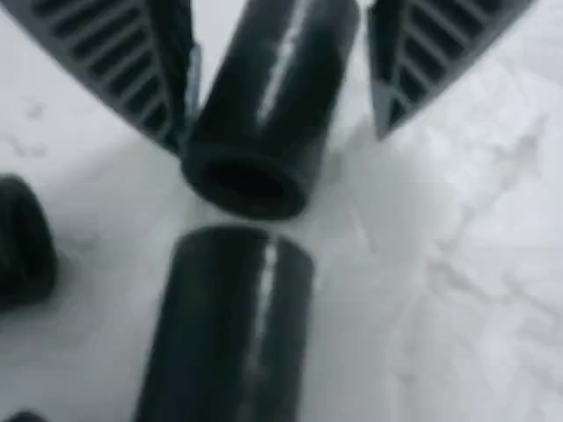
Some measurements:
Depth to the spot at pixel x=179, y=131, please.
128 millimeters

Can you estimate how far the spot at pixel x=324, y=179 is from the spot at pixel x=179, y=131?
49 millimeters

Distance of the spot at pixel x=254, y=195 from the lens?
105 millimeters

If I'm looking through this camera, how far away is the spot at pixel x=324, y=179?
118 millimeters

